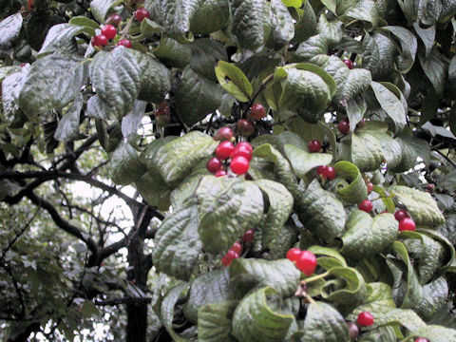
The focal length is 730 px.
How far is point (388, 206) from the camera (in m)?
0.342
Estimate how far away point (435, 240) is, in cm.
33.5
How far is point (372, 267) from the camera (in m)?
0.332
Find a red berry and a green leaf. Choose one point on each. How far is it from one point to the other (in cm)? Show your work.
Red berry: pixel (307, 262), depth ~ 28.0 cm
Green leaf: pixel (178, 243), depth ~ 28.5 cm
Difference across the image ~ 5.0 cm
Depth difference = 28.5 - 28.0 = 0.5 cm
Distance = sqrt(difference across the image**2 + depth difference**2) = sqrt(5.0**2 + 0.5**2) = 5.0 cm
